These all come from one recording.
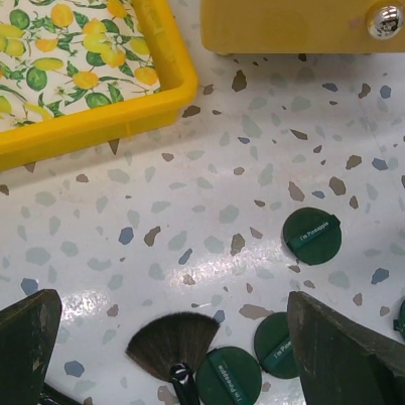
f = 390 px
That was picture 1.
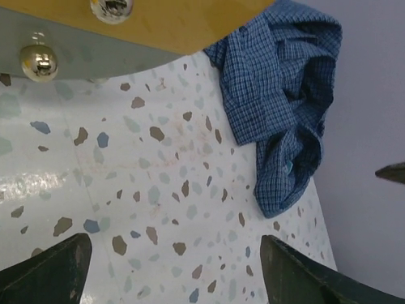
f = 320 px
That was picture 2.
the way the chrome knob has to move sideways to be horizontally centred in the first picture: left.
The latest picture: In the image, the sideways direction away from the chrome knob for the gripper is right.
